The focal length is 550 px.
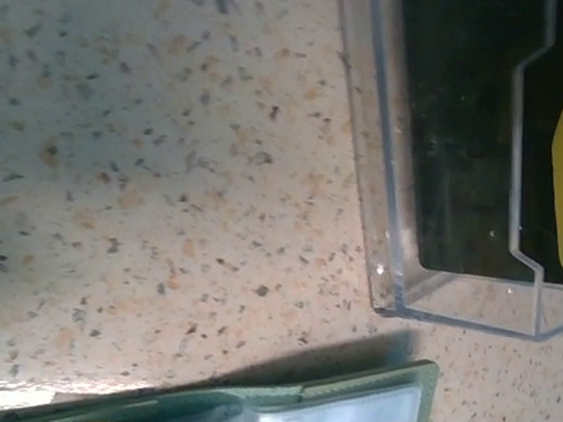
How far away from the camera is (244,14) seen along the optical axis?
13.3 cm

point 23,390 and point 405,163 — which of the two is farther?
point 405,163

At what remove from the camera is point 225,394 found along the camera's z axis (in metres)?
0.15

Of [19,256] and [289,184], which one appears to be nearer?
[19,256]

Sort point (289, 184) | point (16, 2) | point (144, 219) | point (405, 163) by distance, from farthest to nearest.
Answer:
point (405, 163), point (289, 184), point (144, 219), point (16, 2)

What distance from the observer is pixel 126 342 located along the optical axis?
13.1cm

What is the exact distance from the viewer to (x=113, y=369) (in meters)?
0.13

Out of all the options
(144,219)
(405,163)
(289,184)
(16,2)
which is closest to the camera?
(16,2)

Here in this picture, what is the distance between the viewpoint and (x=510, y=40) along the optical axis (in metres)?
0.15

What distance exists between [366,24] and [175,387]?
4.37 inches

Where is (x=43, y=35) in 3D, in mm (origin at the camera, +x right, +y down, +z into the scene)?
(-47, -35, 107)

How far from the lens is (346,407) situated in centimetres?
16.5

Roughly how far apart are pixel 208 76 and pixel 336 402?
0.10 meters

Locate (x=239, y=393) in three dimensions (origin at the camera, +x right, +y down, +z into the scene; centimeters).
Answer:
(-1.2, 5.1, 15.0)

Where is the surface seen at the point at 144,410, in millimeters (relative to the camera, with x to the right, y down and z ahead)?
(-35, 51, 136)

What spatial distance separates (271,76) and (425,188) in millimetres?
63

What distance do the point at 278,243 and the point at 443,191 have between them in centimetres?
5.4

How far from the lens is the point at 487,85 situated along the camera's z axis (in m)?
0.15

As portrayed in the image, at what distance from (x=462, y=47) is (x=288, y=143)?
5.5 centimetres

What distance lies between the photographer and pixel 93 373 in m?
0.13

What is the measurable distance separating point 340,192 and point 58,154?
0.08 m

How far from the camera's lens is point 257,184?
145 millimetres

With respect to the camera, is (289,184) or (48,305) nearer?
(48,305)
